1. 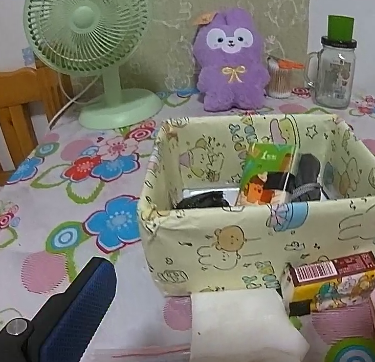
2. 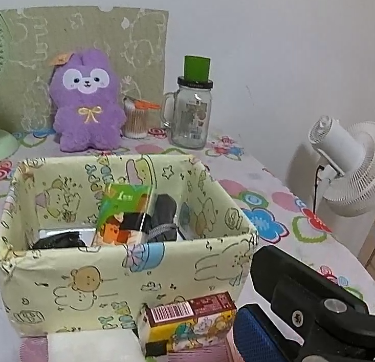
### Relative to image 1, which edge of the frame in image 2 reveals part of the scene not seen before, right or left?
Right.

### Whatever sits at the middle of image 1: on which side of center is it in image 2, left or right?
Left.

